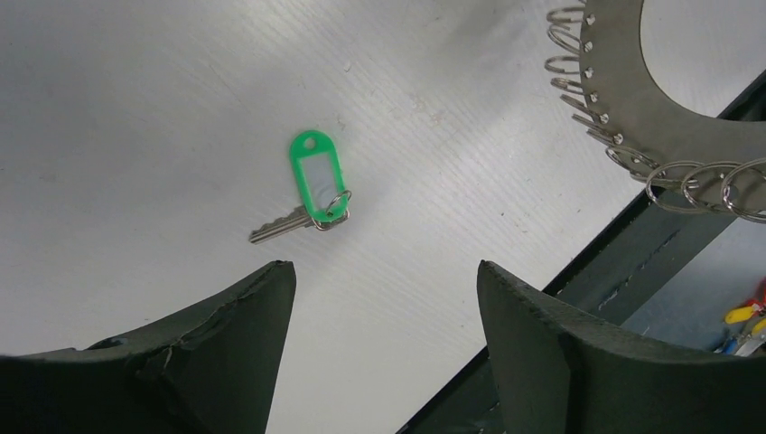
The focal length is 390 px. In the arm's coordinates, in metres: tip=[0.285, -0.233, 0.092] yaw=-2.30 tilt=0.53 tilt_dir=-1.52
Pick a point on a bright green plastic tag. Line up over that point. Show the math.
Bright green plastic tag: at (314, 162)
Going straight down, the gripper lands at: (334, 194)
Error right in the image ≈ -0.009 m
Error up in the image ≈ 0.019 m
Image right, in the arm's axes = (cos(yaw), sin(yaw)) = (cos(-2.30), sin(-2.30)) = (-0.666, -0.746)
Image up, in the arm's axes = (-sin(yaw), cos(yaw)) = (0.746, -0.666)
Move = error right × image right + error up × image up = -0.009 × (-0.666, -0.746) + 0.019 × (0.746, -0.666) = (0.020, -0.006) m
Target = tip + move = (0.285, -0.233) + (0.020, -0.006) = (0.305, -0.239) m
Length of the move = √(0.020² + (-0.006)²) = 0.021 m
Lined up to begin with (within 0.02 m)? 0.021 ≥ 0.02, so no
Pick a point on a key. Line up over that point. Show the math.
Key: at (299, 219)
Going straight down, the gripper lands at: (334, 194)
Error right in the image ≈ -0.019 m
Error up in the image ≈ -0.012 m
Image right, in the arm's axes = (cos(yaw), sin(yaw)) = (cos(-2.30), sin(-2.30)) = (-0.666, -0.746)
Image up, in the arm's axes = (-sin(yaw), cos(yaw)) = (0.746, -0.666)
Move = error right × image right + error up × image up = -0.019 × (-0.666, -0.746) + (-0.012) × (0.746, -0.666) = (0.004, 0.022) m
Target = tip + move = (0.285, -0.233) + (0.004, 0.022) = (0.289, -0.211) m
Length of the move = √(0.004² + 0.022²) = 0.022 m
Lined up to begin with (within 0.02 m)? 0.022 ≥ 0.02, so no
